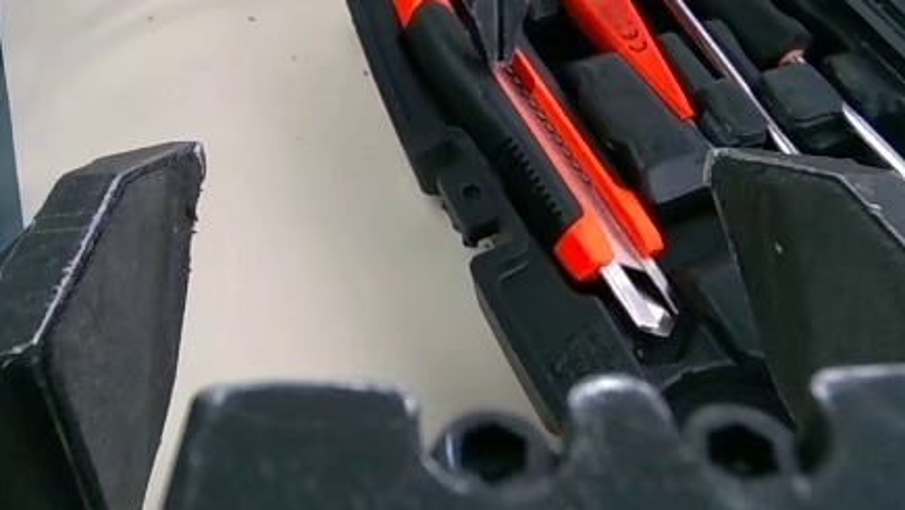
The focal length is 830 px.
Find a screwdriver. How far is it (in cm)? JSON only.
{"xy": [506, 109], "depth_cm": 22.8}
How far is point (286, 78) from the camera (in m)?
0.276
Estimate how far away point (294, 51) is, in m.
0.284
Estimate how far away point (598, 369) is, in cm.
18.8
